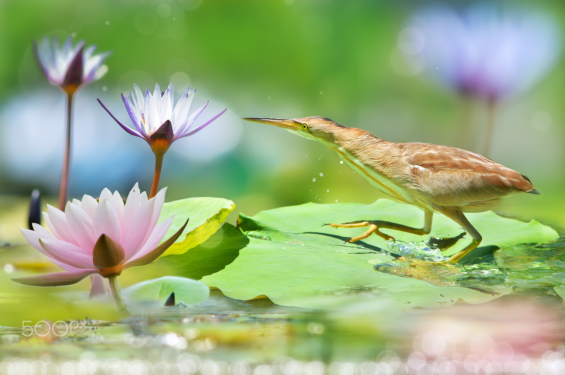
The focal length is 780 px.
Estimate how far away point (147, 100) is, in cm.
72.6
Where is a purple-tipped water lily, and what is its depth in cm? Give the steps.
Location: (69, 79)
Edges: (64, 210), (69, 37)
Size in the image = √((69 - 64)² + (210 - 37)²) = 173 px
Physical size ≈ 21.2 cm
Distance = focal length · physical size / size in the image = 780 · 21.2 / 173 = 95.6 cm
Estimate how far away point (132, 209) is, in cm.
63.3
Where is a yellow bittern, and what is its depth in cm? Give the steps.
Location: (415, 174)
Edges: (245, 118), (537, 192)
Size in the image = √((537 - 245)² + (192 - 118)²) = 301 px
Physical size ≈ 32.1 cm
Distance = focal length · physical size / size in the image = 780 · 32.1 / 301 = 83.2 cm
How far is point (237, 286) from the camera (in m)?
0.711
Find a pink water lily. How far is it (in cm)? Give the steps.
Location: (100, 236)
Edges: (13, 278), (185, 224)
Size in the image = √((185 - 13)² + (278 - 224)²) = 180 px
Physical size ≈ 14.3 cm
Distance = focal length · physical size / size in the image = 780 · 14.3 / 180 = 62.0 cm
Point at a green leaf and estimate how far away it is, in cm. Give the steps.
Location: (349, 267)
Edges: (202, 278), (555, 236)
Size in the image = √((555 - 202)² + (278 - 236)²) = 355 px
Physical size ≈ 35.5 cm
Distance = focal length · physical size / size in the image = 780 · 35.5 / 355 = 78.0 cm
